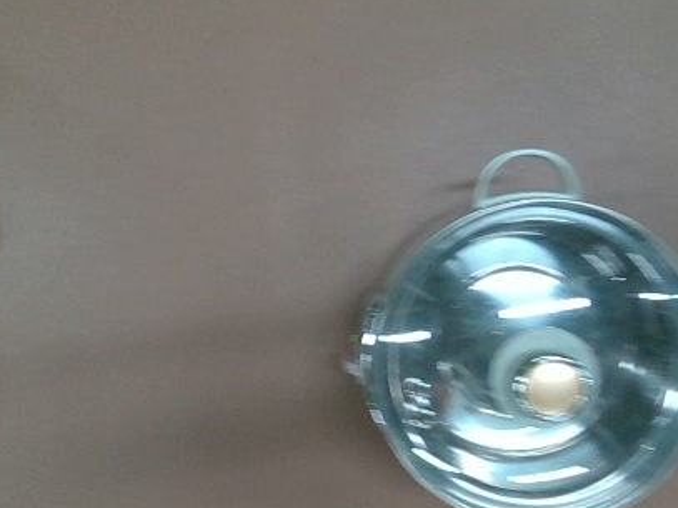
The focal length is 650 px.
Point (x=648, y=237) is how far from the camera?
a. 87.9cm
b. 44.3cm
b
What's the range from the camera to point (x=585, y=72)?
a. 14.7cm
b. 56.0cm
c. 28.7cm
b
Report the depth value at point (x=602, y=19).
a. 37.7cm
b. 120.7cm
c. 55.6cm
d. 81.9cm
c
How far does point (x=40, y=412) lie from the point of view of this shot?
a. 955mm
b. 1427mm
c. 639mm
c
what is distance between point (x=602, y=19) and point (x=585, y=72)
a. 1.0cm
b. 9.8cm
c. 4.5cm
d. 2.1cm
c
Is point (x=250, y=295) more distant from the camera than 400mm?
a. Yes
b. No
a
